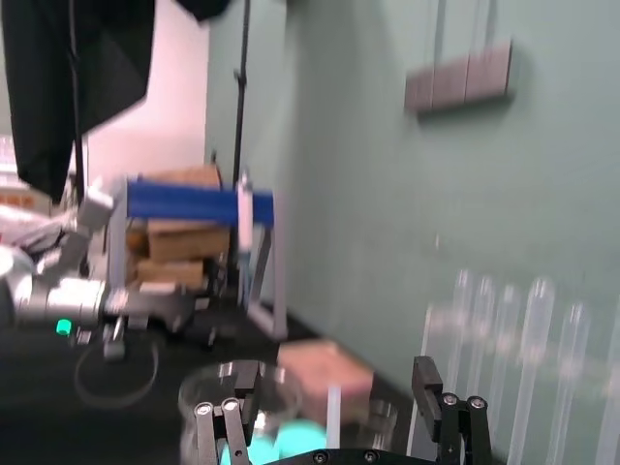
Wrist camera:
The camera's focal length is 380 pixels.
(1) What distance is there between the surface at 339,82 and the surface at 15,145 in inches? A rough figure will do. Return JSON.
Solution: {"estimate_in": 38}
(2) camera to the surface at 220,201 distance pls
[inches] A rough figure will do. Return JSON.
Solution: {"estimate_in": 27}
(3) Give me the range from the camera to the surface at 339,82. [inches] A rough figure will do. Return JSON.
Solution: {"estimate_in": 48}
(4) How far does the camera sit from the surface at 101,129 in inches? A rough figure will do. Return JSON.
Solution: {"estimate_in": 97}
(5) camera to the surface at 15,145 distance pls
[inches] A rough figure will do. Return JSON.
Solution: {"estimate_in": 42}
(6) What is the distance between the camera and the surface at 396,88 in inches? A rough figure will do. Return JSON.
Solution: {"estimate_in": 39}
